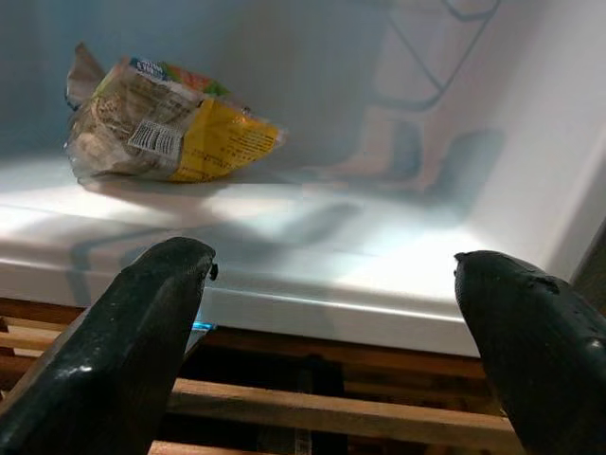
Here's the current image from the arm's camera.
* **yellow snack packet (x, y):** x=161, y=122
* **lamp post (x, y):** no lamp post in this image
